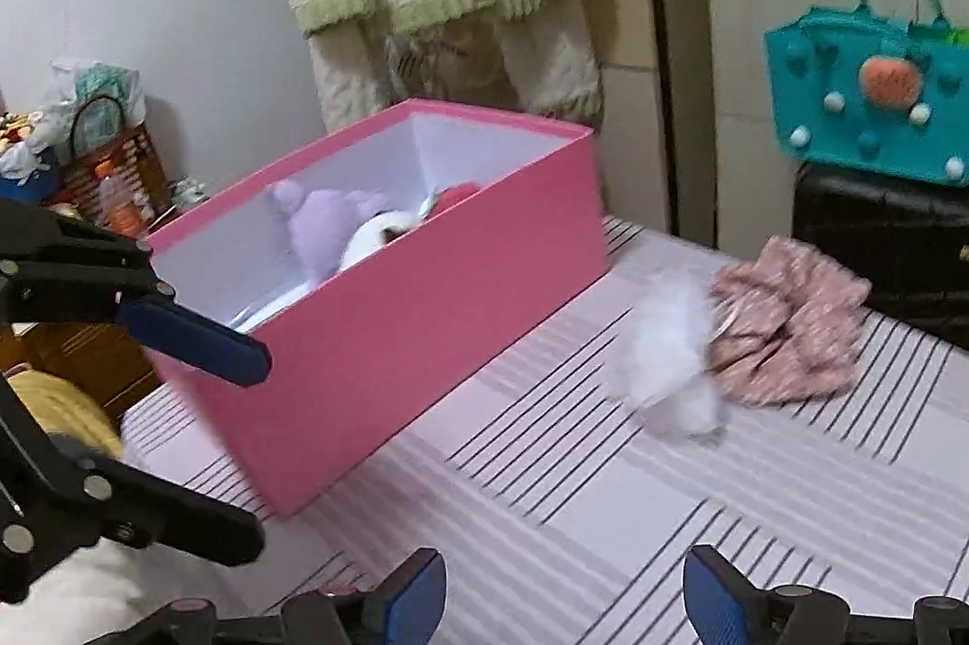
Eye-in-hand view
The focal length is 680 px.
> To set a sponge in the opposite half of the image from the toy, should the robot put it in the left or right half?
left
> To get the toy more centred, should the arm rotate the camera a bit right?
yes
